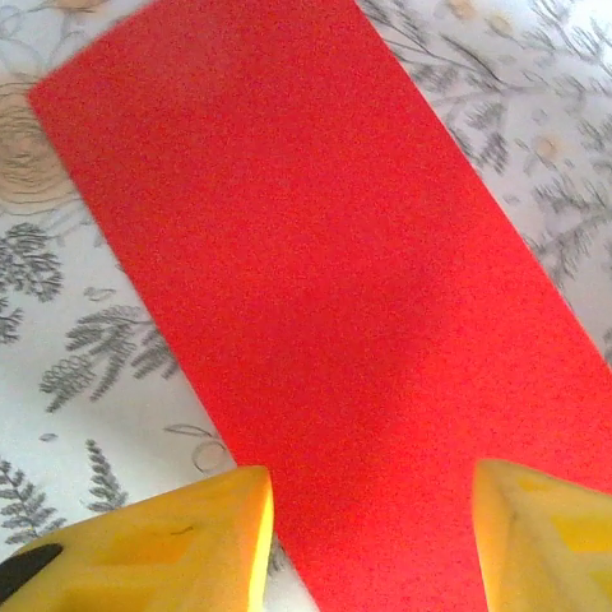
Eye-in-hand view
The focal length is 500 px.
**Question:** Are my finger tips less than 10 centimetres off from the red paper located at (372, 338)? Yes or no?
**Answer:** Yes

